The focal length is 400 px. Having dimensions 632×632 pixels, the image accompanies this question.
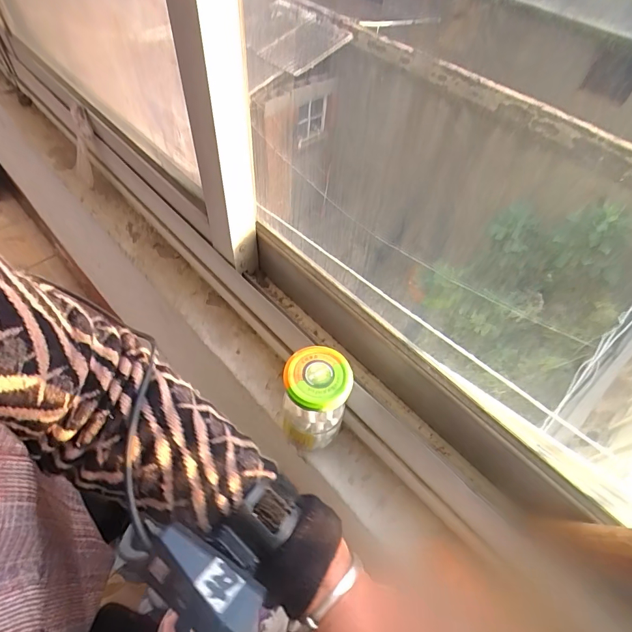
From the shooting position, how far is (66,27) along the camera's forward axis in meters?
0.571

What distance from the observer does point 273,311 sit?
442mm

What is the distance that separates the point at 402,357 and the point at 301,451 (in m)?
0.157

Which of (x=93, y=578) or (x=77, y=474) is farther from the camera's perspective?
(x=93, y=578)

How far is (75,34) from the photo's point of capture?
1.867ft

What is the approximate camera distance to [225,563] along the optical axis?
0.230 metres

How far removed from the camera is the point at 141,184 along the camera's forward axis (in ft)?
1.857

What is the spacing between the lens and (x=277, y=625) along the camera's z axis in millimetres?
356

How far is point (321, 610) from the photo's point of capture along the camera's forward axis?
0.241 metres

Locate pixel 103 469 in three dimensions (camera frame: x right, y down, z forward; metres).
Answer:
(-0.136, 0.098, 0.256)

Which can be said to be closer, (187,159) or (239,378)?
(239,378)

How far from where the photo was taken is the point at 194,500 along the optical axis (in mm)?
252

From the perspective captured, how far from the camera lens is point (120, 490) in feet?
0.859

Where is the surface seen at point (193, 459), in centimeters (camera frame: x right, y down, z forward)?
(-7.9, 9.2, 25.7)

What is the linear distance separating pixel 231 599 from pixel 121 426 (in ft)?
0.393

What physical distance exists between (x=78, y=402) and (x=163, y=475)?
69mm

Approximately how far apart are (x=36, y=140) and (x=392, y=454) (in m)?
0.837

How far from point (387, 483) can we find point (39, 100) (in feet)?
2.915

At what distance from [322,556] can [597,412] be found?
226.6 centimetres

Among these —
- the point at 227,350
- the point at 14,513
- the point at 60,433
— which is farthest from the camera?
the point at 227,350

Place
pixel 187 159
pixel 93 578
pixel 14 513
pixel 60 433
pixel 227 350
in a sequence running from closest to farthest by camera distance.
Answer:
pixel 14 513 < pixel 60 433 < pixel 93 578 < pixel 227 350 < pixel 187 159

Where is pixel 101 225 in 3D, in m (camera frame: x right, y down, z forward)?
(-0.333, -0.141, 0.622)

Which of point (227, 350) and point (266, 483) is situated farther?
point (227, 350)
